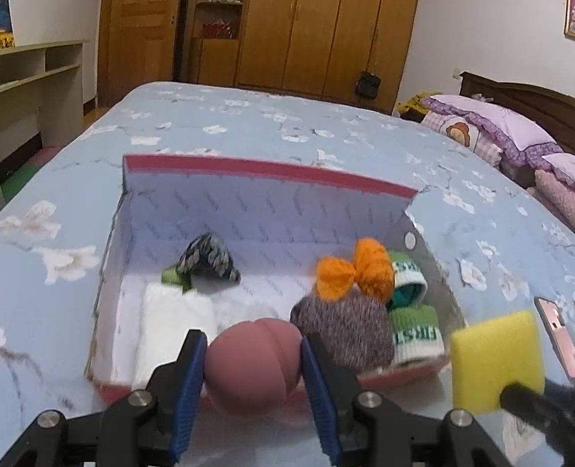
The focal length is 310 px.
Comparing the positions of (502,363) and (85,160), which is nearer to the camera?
(502,363)

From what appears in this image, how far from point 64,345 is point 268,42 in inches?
112.40

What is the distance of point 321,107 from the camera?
1.257 meters

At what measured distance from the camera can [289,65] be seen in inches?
100.63

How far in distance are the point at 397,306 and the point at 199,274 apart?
17.3 centimetres

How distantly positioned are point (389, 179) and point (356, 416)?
60.5 centimetres

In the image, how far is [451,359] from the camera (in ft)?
0.530

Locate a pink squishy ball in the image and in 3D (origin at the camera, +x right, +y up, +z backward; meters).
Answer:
(252,373), at (-0.011, -0.049, -0.100)

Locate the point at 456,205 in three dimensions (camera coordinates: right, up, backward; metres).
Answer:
(0.381, 0.070, -0.624)

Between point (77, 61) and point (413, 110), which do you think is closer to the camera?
point (77, 61)

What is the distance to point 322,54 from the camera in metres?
2.535

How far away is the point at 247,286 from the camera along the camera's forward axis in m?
0.262

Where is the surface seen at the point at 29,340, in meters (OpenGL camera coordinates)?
(-0.188, -0.076, -0.159)

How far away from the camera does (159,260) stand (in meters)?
0.259

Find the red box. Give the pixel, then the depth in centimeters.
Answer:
(264, 169), 25.6 centimeters

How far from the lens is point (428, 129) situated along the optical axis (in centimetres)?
137.4

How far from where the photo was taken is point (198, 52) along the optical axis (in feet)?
8.211

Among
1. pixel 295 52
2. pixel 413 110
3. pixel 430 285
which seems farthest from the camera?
pixel 295 52

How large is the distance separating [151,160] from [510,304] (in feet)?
1.487
